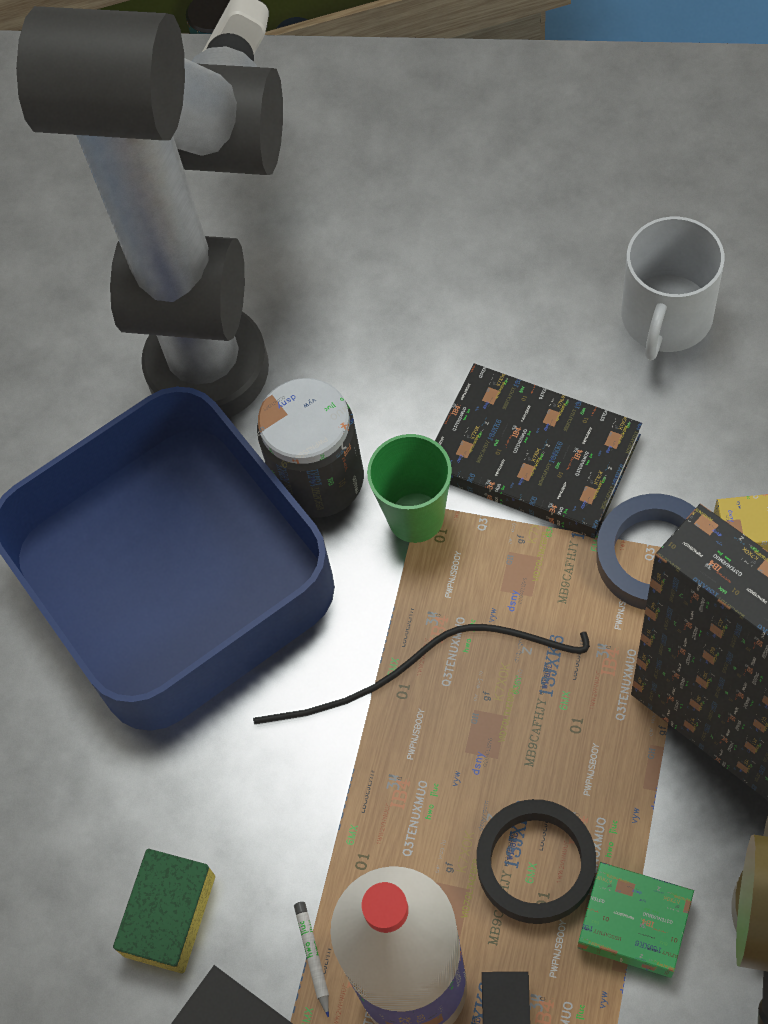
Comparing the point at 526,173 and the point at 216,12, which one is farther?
the point at 216,12

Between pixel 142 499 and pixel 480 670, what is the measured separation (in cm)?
36.7

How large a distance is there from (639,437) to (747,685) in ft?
1.25

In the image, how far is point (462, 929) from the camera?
136.4 cm

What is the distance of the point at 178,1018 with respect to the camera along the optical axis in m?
1.32

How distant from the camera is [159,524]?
5.080ft

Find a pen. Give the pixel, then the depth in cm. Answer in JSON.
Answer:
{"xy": [312, 955], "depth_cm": 135.4}

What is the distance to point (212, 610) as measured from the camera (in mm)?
1506

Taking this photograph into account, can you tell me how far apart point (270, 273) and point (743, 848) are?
73.5 cm

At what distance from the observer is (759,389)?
156.4cm

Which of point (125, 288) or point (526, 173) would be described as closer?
point (125, 288)

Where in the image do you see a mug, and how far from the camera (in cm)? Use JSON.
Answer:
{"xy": [671, 270], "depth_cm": 161.6}

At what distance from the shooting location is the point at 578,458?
4.986 ft

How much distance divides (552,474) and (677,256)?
0.863ft

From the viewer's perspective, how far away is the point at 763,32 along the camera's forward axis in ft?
9.21

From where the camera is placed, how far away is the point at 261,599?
1506 millimetres

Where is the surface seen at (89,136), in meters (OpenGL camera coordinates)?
(-0.224, 0.285, -1.238)

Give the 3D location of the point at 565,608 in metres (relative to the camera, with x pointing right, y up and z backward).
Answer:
(0.165, -0.088, -1.481)

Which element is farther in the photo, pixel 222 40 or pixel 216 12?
pixel 216 12
